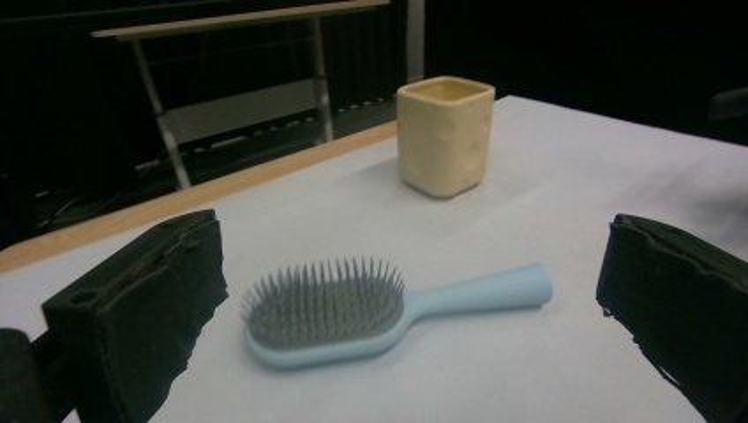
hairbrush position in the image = (353, 309)
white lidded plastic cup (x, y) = no white lidded plastic cup in view
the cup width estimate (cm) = 10.0
